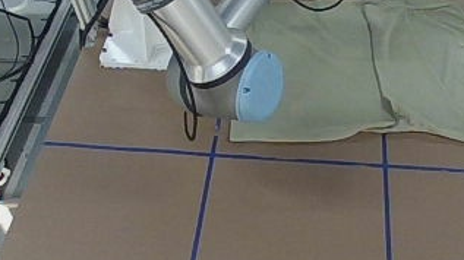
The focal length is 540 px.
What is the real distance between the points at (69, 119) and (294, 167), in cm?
56.3
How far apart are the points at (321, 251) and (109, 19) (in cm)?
85.2
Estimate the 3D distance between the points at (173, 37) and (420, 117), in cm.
72.1
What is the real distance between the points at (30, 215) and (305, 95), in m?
0.69
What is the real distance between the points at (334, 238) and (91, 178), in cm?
56.0
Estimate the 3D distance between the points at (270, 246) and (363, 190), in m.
0.25
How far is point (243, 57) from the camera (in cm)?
82.6
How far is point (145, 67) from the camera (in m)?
1.40
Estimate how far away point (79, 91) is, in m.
1.36
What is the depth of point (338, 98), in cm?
135.5
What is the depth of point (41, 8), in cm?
267.0
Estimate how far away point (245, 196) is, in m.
1.19
